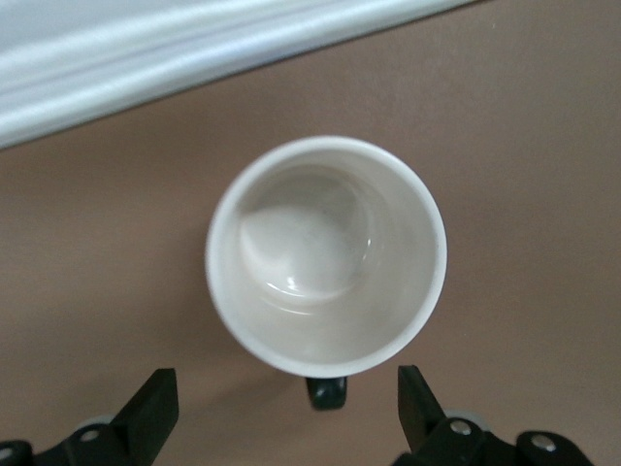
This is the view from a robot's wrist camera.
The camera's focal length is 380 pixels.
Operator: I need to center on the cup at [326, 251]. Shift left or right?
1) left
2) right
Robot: 2)
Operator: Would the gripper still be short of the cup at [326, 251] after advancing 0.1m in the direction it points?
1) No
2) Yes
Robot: 1)
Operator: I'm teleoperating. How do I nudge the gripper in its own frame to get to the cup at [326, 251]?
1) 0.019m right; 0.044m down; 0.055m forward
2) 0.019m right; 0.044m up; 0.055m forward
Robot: 2)
